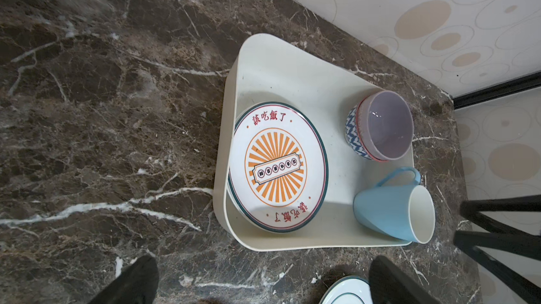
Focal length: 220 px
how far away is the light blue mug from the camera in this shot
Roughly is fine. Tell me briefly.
The light blue mug sits about 34 cm away.
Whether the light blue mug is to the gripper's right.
yep
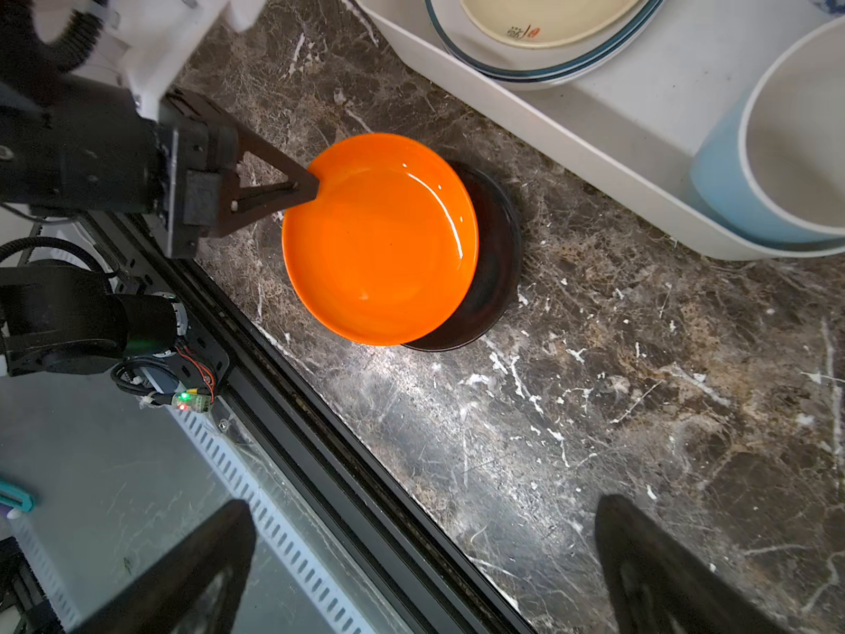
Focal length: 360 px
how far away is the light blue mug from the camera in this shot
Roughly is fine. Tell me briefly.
The light blue mug sits about 21 cm away.
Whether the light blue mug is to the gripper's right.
yep
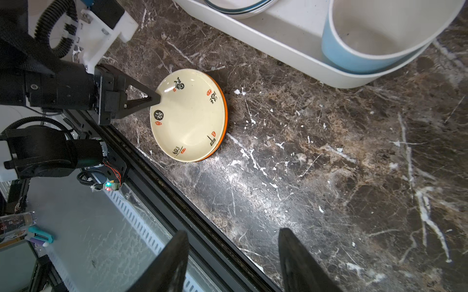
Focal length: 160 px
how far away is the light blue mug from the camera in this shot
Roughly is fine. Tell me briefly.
The light blue mug sits about 20 cm away.
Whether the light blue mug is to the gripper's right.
yep
